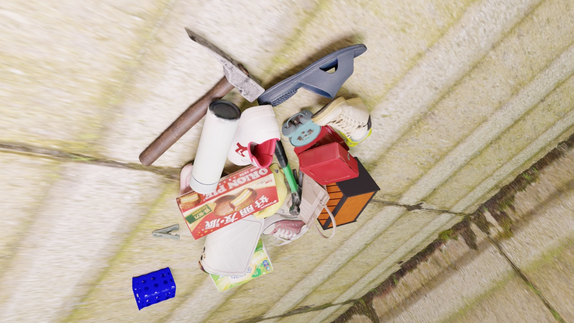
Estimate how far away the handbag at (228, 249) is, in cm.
118.9
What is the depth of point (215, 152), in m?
0.84
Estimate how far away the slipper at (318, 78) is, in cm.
88.8
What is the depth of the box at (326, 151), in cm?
115.2
